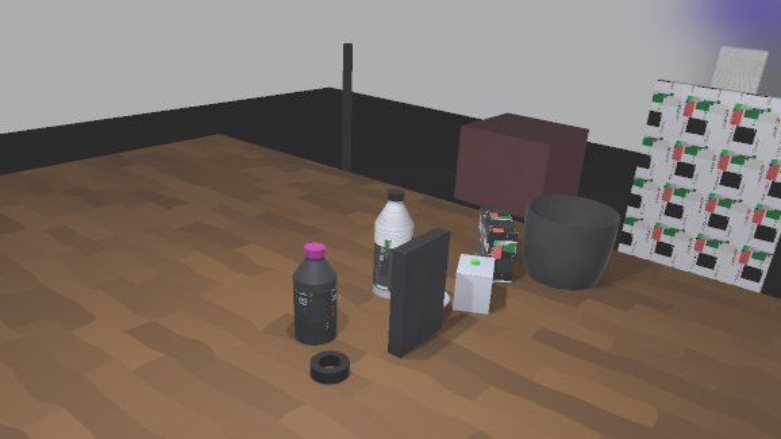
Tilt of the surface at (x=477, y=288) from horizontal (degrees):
90 deg
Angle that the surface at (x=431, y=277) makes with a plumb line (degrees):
0 deg
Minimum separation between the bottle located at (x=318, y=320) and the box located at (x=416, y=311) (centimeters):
9.1 centimetres
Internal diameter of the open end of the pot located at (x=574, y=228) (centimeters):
17.4 centimetres
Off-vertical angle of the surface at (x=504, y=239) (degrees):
2 deg
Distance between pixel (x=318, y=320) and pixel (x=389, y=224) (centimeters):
21.5 centimetres
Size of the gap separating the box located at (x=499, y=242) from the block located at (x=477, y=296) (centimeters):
4.4 centimetres
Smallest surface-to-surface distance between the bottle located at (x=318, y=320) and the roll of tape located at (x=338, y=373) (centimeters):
4.6 centimetres
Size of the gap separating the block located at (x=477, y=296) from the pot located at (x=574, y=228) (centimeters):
10.1 centimetres
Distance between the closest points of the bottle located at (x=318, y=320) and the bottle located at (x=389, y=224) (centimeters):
13.2 centimetres
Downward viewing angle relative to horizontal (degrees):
21 deg
